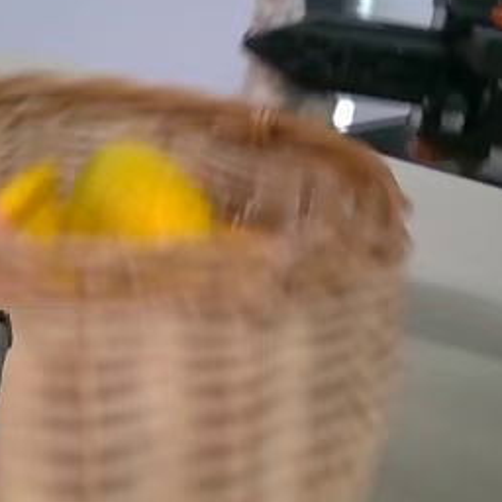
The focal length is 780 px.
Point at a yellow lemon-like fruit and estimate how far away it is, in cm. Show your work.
Pixel: (132, 193)
Opposite edges: (74, 184), (209, 200)
Apparent size = √((209 - 74)² + (200 - 184)²) = 136 px
Actual size ≈ 4.8 cm
Distance from the camera = focal length × actual size / apparent size = 780 × 4.8 / 136 = 27.5 cm
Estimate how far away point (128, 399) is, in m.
0.170
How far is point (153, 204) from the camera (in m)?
0.256
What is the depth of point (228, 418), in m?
0.183
